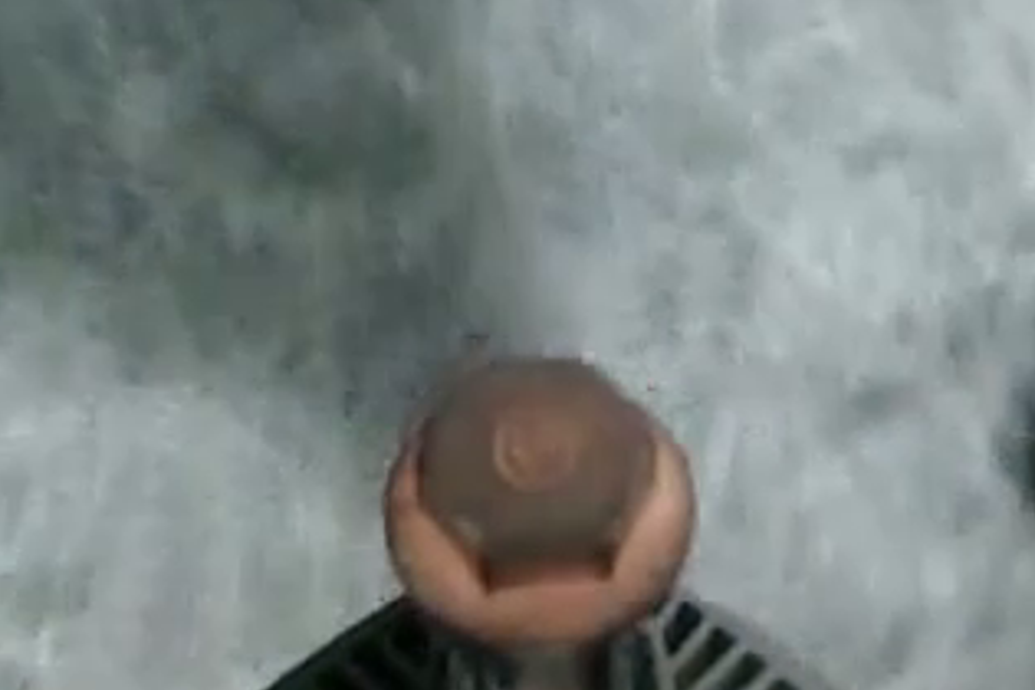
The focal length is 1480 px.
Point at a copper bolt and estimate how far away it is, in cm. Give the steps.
Position in the image: (540, 504)
Edges: (392, 555), (628, 627)
Size in the image = √((628 − 392)² + (627 − 555)²) = 247 px
Physical size ≈ 1.7 cm
Depth = focal length × physical size ÷ size in the image = 1480 × 1.7 ÷ 247 = 10.2 cm
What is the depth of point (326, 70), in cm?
14.6
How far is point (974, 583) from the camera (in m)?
0.165
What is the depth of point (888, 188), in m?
0.159
